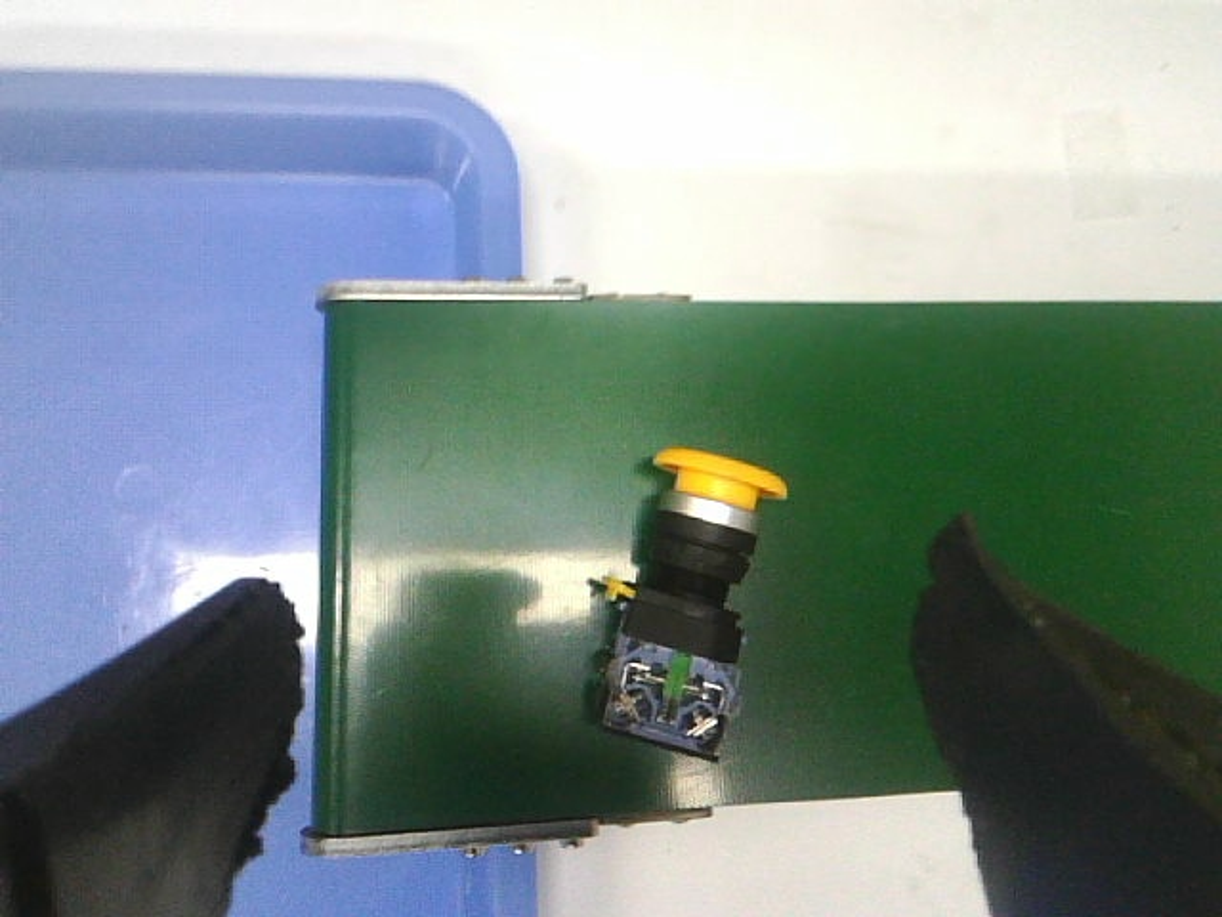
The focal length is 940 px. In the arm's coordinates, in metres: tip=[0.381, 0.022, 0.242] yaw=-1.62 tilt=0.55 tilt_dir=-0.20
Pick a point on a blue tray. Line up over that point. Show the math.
Blue tray: pixel (180, 211)
Spot straight below the gripper: (545, 636)
Offset right in the image: about -0.129 m
Offset up in the image: about 0.139 m
Image right, in the arm's axes = (cos(yaw), sin(yaw)) = (cos(-1.62), sin(-1.62)) = (-0.049, -0.999)
Image up, in the arm's axes = (-sin(yaw), cos(yaw)) = (0.999, -0.049)
Move = offset right * image right + offset up * image up = -0.129 * (-0.049, -0.999) + 0.139 * (0.999, -0.049) = (0.145, 0.122) m
Goal = tip + move = (0.381, 0.022) + (0.145, 0.122) = (0.526, 0.144) m
Distance to move = sqrt(0.145^2 + 0.122^2) = 0.189 m
Lined up before the move (within 0.02 m)? 0.189 >= 0.02, so no
